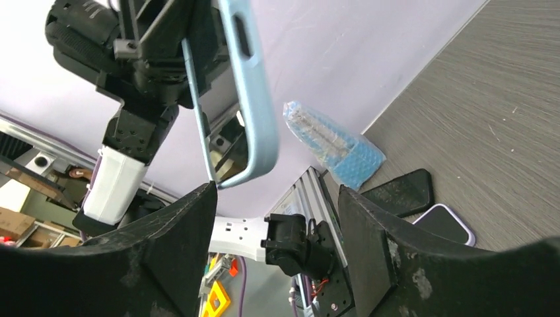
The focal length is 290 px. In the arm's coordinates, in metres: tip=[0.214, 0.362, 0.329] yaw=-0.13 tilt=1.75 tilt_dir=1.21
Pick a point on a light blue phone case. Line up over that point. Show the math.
Light blue phone case: at (247, 66)
Spot straight below the gripper: (275, 191)
Error right in the picture ≈ 0.045 m (measured in the arm's xy plane; from this camera angle, the point appears left of the landing spot)
Error up in the picture ≈ -0.005 m (measured in the arm's xy plane; from this camera angle, the point appears above the landing spot)
Picture right, in the arm's axes = (cos(yaw), sin(yaw)) = (cos(-0.13), sin(-0.13)) = (0.992, -0.130)
Picture up, in the arm's axes = (-sin(yaw), cos(yaw)) = (0.130, 0.992)
Move = error right × picture right + error up × picture up = 0.045 × (0.992, -0.130) + (-0.005) × (0.130, 0.992) = (0.044, -0.011) m
New position = tip + move = (0.214, 0.362) + (0.044, -0.011) = (0.258, 0.351) m
Length of the move = √(0.044² + (-0.011)²) = 0.045 m
Lined up already (within 0.02 m)? 0.045 ≥ 0.02, so no
